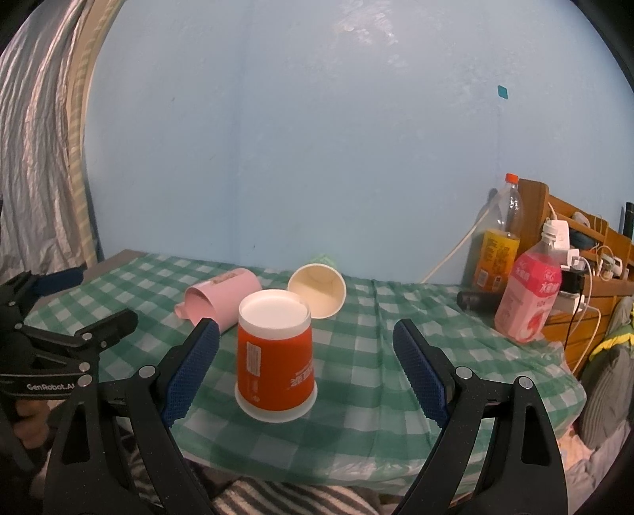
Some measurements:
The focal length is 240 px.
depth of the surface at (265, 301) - 8.0 in.
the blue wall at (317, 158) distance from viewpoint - 17.1 in.
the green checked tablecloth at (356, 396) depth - 8.9 in.
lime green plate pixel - Not in the image.
